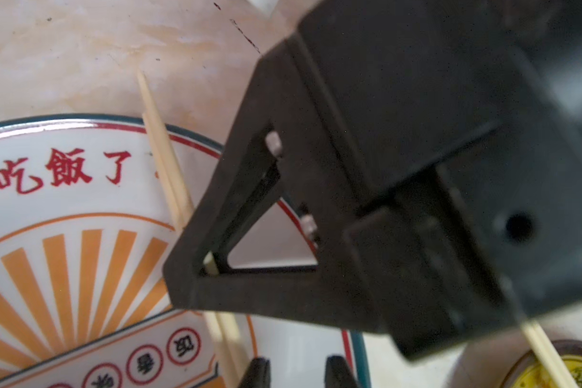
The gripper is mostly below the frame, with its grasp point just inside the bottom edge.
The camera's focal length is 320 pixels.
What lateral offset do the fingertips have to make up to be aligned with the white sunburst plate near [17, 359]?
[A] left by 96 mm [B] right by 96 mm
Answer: [A] left by 96 mm
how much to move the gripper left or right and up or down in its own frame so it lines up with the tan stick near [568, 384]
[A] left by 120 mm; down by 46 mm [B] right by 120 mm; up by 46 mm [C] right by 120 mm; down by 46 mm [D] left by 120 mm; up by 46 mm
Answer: [C] right by 120 mm; down by 46 mm
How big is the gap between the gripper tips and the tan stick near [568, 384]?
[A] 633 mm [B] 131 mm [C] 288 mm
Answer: [B] 131 mm
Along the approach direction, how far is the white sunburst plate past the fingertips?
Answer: 12 mm
